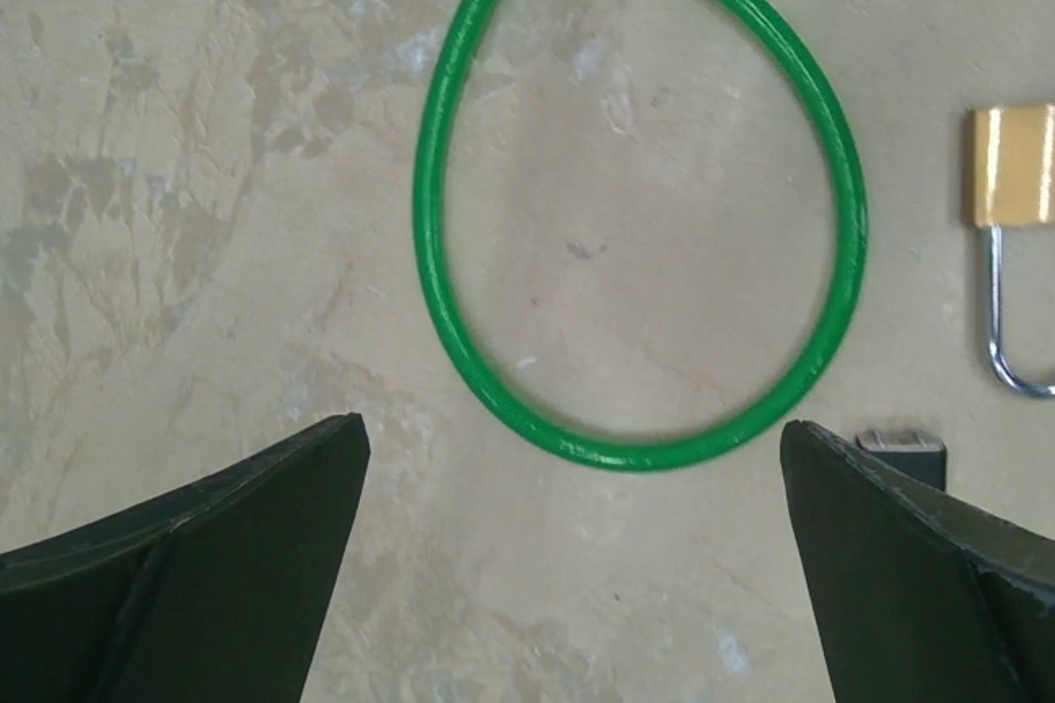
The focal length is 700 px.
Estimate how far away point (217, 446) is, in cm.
32.7
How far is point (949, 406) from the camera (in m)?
0.289
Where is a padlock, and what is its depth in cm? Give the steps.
Position in the image: (1050, 148)
Endpoints: (1047, 398), (1052, 103)
Size in pixels = √((1052 - 1047)² + (398 - 103)²) = 295 px
Physical size ≈ 11.4 cm
Depth = focal length × physical size / size in pixels = 700 × 11.4 / 295 = 27.1 cm
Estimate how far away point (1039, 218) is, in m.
0.260
